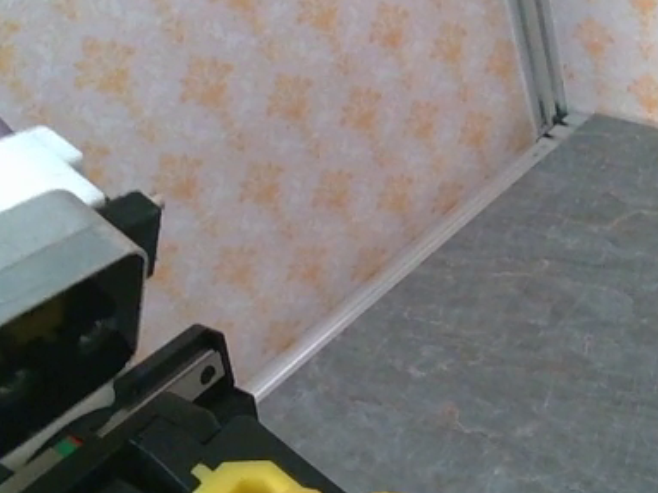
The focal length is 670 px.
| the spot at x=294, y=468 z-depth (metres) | 0.164 |
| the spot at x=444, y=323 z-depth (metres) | 0.690 |
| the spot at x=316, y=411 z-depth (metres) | 0.671 |
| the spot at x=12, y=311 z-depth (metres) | 0.112 |
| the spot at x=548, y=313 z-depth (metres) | 0.647 |
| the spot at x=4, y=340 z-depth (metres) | 0.113 |
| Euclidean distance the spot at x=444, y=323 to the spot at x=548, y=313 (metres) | 0.106 |
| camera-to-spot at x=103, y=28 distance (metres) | 0.585 |
